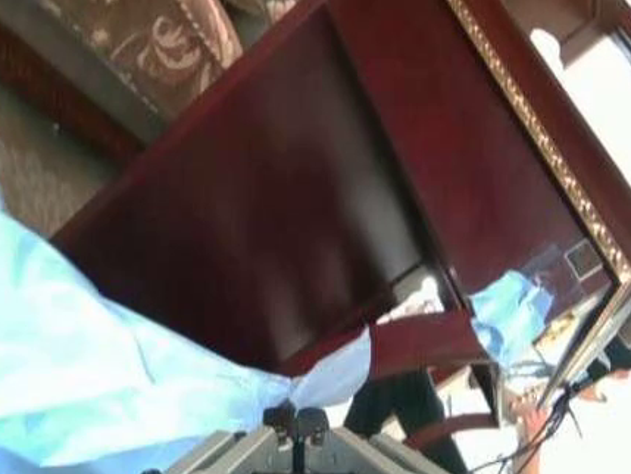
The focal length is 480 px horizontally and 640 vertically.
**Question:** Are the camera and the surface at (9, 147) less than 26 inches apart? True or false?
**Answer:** False.

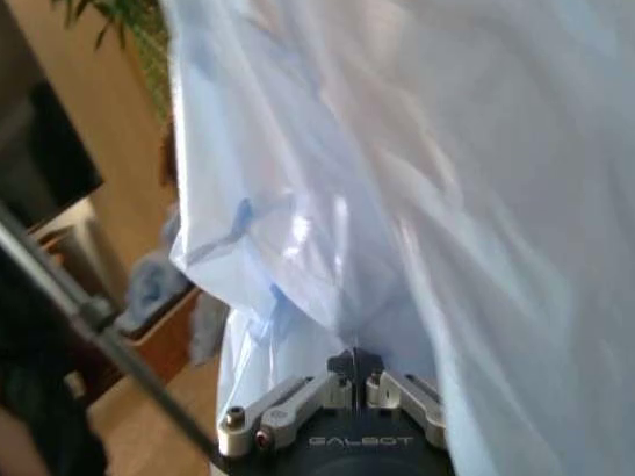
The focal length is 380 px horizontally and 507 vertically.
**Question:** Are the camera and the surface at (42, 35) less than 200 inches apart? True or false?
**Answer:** True.

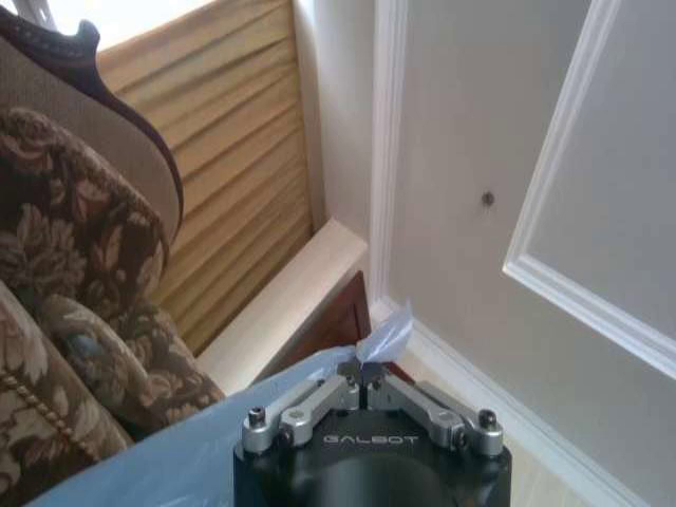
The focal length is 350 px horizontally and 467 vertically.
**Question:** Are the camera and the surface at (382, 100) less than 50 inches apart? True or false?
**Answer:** False.

